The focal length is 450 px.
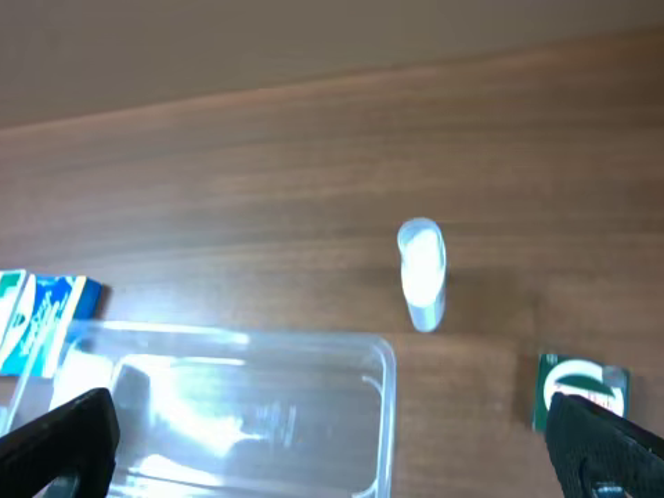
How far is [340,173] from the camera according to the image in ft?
1.680

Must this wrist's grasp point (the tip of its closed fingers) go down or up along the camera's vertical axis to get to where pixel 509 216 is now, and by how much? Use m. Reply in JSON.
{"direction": "up", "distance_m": 0.067}

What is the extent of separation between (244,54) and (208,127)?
4.18 inches

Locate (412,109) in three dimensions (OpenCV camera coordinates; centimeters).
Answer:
(9.6, -16.4, 52.6)

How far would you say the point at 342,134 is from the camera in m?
0.535

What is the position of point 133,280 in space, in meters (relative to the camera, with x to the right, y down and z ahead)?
(-0.228, 0.036, 0.521)

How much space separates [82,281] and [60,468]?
0.488 m

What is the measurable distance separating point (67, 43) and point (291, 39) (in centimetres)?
27.5

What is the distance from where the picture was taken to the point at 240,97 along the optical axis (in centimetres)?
60.5

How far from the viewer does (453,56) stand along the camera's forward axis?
536 millimetres

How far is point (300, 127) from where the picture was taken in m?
0.556

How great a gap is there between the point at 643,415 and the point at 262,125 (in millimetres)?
498

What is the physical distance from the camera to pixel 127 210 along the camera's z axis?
568 mm

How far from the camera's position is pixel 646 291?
38.1 cm

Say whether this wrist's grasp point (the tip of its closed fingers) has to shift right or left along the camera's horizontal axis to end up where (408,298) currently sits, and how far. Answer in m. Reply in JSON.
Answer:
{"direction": "right", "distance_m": 0.056}

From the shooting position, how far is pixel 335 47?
0.534m

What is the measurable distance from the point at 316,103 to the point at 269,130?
0.069 m

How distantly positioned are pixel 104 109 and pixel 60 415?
0.684 m

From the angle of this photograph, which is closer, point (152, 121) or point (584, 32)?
point (584, 32)

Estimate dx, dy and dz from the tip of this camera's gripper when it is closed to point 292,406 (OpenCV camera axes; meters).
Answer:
(-0.038, 0.111, 0.321)

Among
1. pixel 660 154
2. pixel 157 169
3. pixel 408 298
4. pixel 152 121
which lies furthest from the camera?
pixel 152 121

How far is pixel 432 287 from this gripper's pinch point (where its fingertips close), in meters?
0.241

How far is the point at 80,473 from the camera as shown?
83 millimetres

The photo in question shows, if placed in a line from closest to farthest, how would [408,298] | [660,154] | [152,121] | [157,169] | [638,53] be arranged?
[408,298] < [660,154] < [638,53] < [157,169] < [152,121]

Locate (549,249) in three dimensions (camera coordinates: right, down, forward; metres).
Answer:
(0.206, 0.001, 0.417)

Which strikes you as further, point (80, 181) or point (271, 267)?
point (80, 181)
